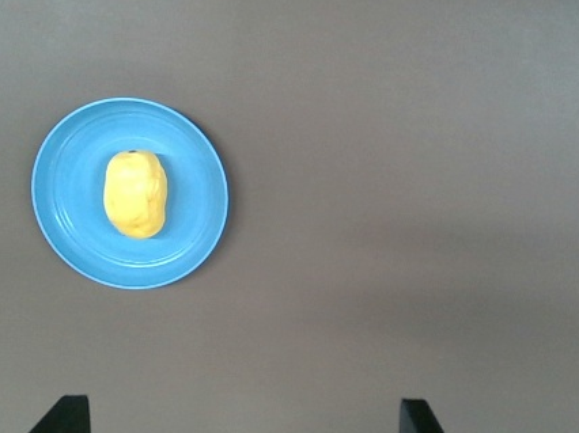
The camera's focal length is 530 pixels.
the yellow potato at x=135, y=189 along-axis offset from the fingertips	34.9 cm
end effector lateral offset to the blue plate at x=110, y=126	Left 16.2 cm
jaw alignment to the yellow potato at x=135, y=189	Left 12.9 cm and up 4.7 cm
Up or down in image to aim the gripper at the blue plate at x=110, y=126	Up
